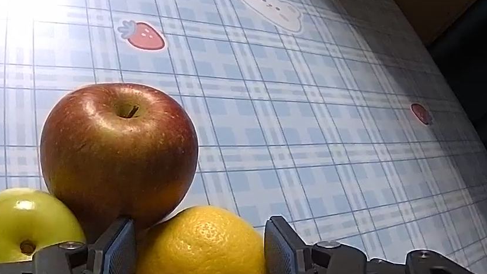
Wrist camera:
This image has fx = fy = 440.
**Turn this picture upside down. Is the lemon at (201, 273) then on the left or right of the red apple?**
Left.

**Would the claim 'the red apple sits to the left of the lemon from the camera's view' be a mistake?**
No.

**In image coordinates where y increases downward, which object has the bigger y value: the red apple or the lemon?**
The lemon.

